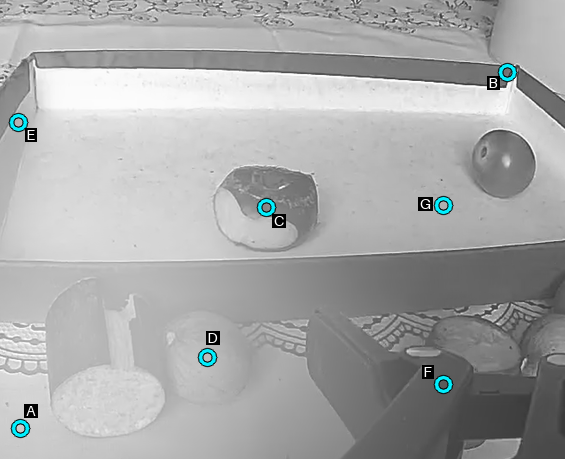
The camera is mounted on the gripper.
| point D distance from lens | 18.5 centimeters |
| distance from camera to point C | 25.0 centimeters |
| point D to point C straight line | 8.1 centimeters |
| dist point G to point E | 21.7 centimeters |
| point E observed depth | 30.7 centimeters |
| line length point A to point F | 13.1 centimeters |
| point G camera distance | 31.1 centimeters |
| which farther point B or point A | point B |
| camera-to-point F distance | 9.5 centimeters |
